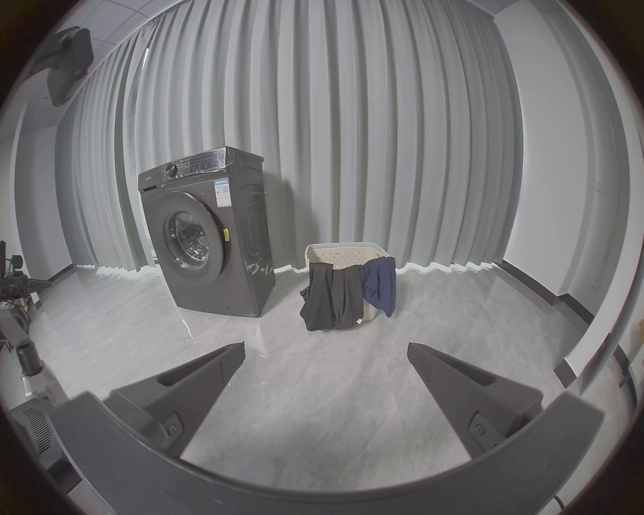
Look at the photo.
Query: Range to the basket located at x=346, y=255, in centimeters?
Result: 95 centimetres.
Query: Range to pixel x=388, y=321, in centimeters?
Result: 86 centimetres.
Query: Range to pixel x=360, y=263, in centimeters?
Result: 97 centimetres.
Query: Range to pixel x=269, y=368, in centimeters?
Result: 62 centimetres.
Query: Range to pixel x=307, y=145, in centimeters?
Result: 103 centimetres.
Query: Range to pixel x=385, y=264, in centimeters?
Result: 70 centimetres.
